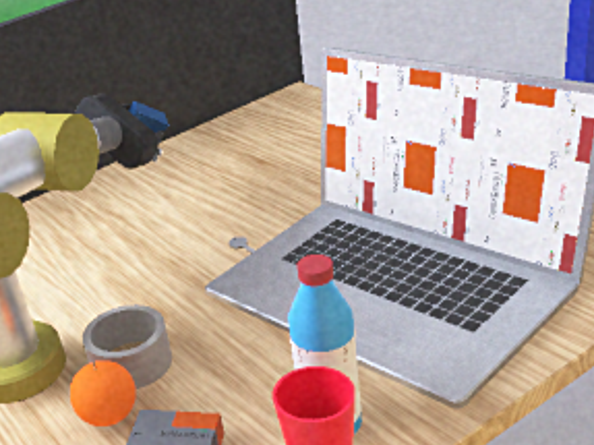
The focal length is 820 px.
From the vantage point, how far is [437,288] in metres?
0.967

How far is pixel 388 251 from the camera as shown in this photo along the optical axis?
1042mm

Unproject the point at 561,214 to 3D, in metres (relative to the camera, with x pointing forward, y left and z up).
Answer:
(0.940, -0.276, 0.007)

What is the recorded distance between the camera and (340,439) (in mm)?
690

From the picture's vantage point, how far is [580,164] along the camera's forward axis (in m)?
0.909

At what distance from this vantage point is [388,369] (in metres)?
0.858

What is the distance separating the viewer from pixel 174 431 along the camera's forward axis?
30.69 inches

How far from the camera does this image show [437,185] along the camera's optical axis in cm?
102.8

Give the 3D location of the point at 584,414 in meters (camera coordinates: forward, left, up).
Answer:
(2.085, -0.671, -0.460)

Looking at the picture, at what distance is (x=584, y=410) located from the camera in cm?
209.7

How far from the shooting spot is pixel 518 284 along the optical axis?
0.960 m

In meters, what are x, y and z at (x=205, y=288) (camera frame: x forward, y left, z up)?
(1.015, 0.113, -0.082)

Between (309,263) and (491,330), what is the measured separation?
26.7 cm

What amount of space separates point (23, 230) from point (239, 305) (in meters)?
0.276
